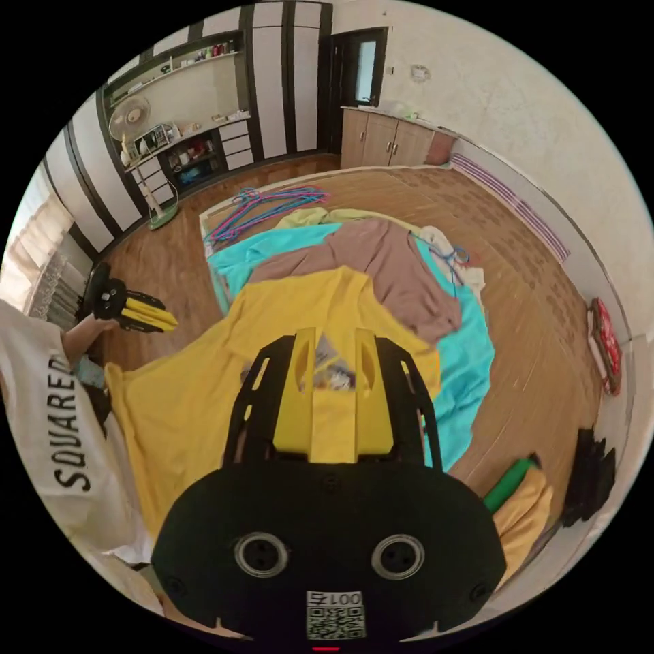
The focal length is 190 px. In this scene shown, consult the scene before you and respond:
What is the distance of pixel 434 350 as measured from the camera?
0.329m

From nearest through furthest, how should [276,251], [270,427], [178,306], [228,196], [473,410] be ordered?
[270,427], [473,410], [276,251], [178,306], [228,196]

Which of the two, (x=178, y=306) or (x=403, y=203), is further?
(x=178, y=306)

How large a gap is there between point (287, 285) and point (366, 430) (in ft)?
1.162

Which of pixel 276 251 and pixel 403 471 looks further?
pixel 276 251

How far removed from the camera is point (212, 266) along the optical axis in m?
0.433

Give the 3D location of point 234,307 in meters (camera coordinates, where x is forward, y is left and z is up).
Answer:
(0.345, 0.188, 0.049)

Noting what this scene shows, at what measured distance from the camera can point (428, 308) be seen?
402 mm

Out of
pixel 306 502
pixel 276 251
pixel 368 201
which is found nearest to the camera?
pixel 306 502

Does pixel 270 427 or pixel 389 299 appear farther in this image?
pixel 389 299

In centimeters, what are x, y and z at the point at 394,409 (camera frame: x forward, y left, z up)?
(7.0, -2.6, -3.0)

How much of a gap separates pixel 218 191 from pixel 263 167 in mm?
768

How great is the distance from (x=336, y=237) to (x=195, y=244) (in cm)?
148.7

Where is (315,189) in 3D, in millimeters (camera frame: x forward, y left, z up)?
(657, 62, 585)

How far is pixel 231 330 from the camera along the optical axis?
33.5 centimetres

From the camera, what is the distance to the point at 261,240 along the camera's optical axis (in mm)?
460

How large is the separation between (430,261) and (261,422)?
56.2 centimetres

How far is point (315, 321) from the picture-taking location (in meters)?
0.359

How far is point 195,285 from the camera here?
3.619 feet

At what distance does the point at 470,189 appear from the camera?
888mm

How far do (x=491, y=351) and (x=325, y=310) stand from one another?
416 mm

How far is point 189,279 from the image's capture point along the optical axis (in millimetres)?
1123

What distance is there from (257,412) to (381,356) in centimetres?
6.3
